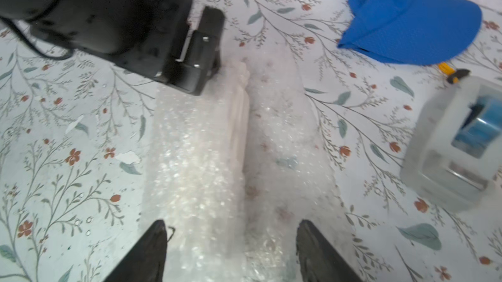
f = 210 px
1. To grab the tape dispenser seen at [463, 144], should the gripper move toward the right or left side of the image?
right
2. Suppose a robot must pull the tape dispenser seen at [463, 144], not push it, so it lines up with the image centre. Which side of the tape dispenser seen at [463, 144] should the gripper hold, left or right?
left
